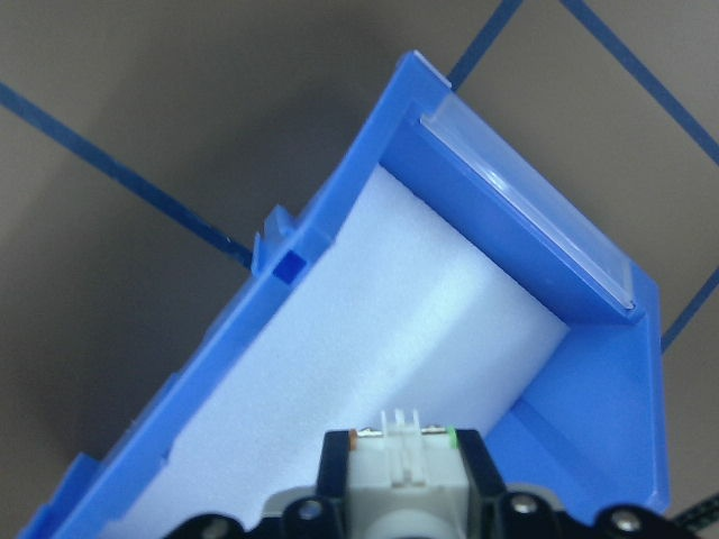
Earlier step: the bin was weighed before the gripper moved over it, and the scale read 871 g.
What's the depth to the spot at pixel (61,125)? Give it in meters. Approx. 0.278 metres.
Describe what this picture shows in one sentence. A robot gripper is held over an empty blue plastic bin with a white bottom, which sits on a greyish-brown surface marked with blue lines.
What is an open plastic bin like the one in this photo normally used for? Storing or sorting items
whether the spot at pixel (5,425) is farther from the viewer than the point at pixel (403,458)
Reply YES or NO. YES.
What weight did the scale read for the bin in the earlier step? 871 g
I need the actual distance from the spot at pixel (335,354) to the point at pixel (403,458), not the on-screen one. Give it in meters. Approx. 0.175 metres.
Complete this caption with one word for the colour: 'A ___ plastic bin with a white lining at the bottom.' Blue
